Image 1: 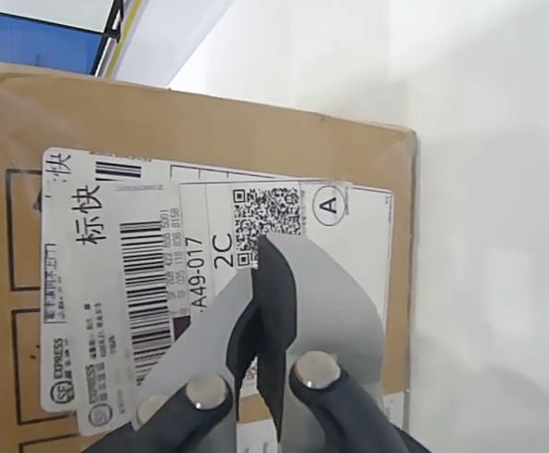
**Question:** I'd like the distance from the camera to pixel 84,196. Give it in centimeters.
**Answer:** Estimated at 13.0 cm.

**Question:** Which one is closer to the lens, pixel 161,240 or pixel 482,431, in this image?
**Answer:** Pixel 161,240, it seems.

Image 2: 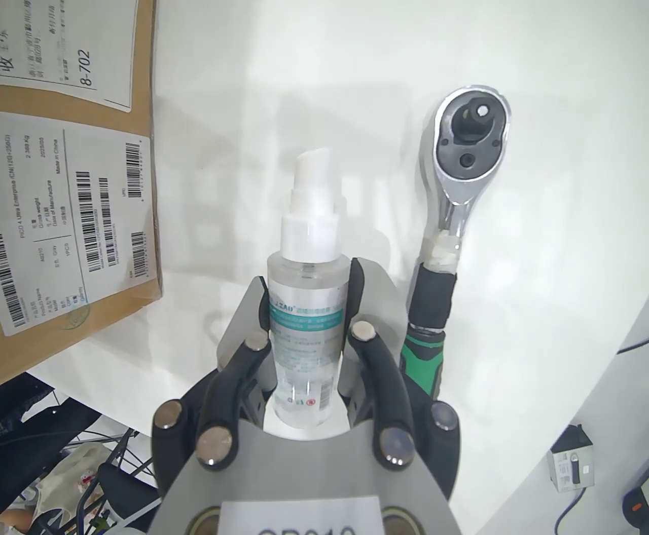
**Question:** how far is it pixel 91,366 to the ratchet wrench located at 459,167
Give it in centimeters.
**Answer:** Looks like 39.4 cm.

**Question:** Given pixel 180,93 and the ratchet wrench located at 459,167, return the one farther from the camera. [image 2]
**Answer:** Pixel 180,93 is deeper.

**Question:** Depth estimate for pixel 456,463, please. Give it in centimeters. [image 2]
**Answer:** Approximately 6.0 cm.

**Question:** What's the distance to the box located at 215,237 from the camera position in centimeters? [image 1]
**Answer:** The box located at 215,237 sits about 14.7 cm away.

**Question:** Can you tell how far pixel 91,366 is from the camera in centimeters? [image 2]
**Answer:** 27.1 cm.

